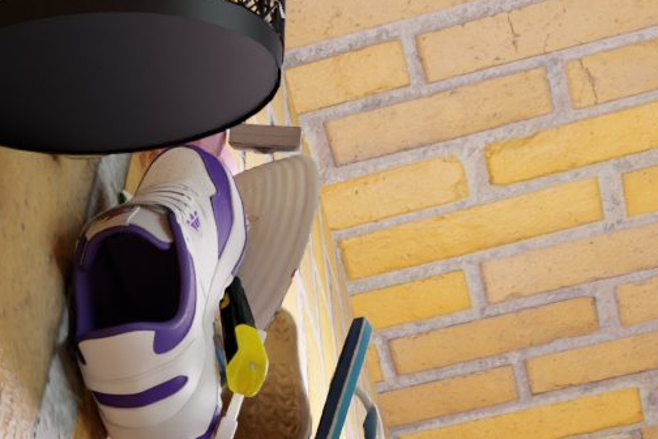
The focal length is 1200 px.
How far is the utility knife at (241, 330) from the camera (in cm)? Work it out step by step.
Edges: (238, 279), (248, 397)
Real size parallel to the image plane ≈ 7.9 cm
Size in pixels = √((248 - 238)² + (397 - 279)²) = 118 px
Depth = focal length · real size / size in pixels = 1200 · 7.9 / 118 = 80.3 cm
